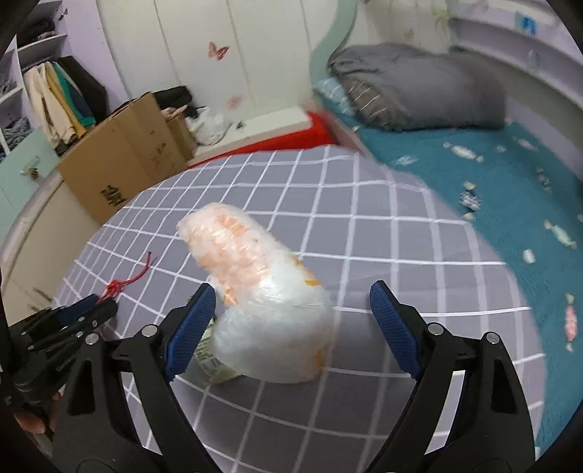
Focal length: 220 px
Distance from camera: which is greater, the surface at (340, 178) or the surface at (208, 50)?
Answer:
the surface at (208, 50)
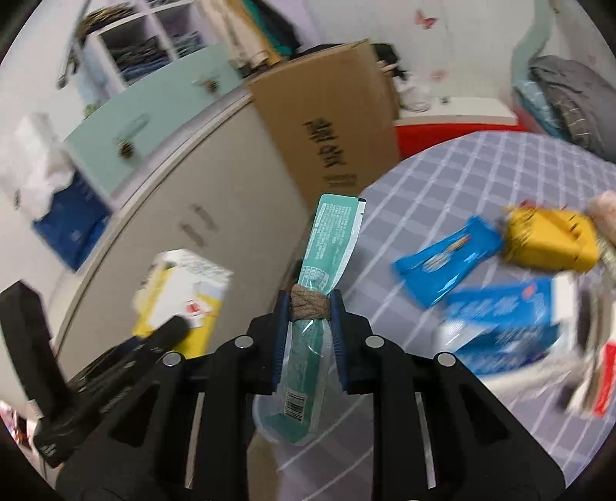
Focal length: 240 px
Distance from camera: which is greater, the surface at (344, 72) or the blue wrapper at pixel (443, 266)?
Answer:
the surface at (344, 72)
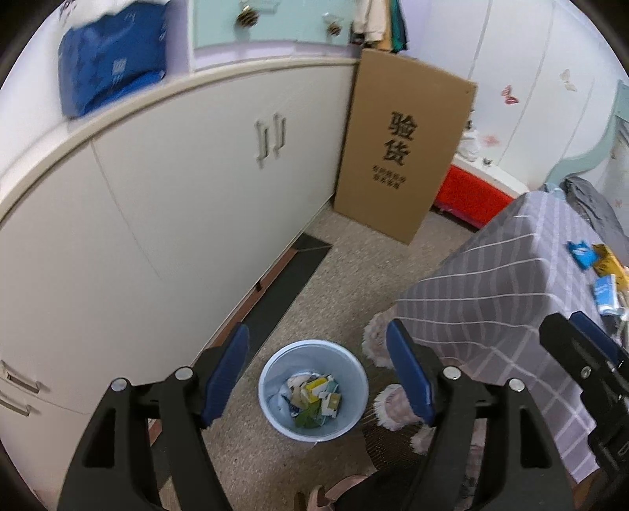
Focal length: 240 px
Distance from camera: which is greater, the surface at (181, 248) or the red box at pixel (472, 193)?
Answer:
the red box at pixel (472, 193)
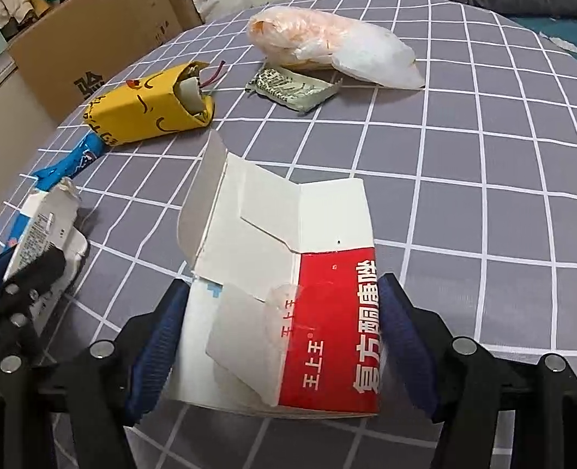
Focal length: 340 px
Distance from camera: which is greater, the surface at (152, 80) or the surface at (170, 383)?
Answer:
the surface at (152, 80)
